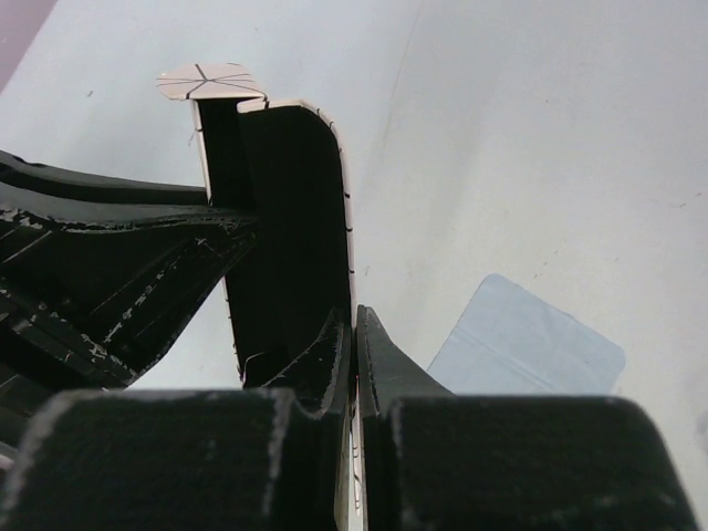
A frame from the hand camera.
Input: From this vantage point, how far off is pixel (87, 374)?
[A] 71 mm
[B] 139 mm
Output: B
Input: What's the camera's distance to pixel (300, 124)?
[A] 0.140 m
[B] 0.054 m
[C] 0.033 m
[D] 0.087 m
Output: A
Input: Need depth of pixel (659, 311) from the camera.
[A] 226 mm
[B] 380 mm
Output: B
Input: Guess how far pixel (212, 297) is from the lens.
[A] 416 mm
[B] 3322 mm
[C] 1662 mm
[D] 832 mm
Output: A
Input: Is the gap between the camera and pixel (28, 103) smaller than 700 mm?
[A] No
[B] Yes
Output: B
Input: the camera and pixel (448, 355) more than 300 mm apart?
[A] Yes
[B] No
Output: A
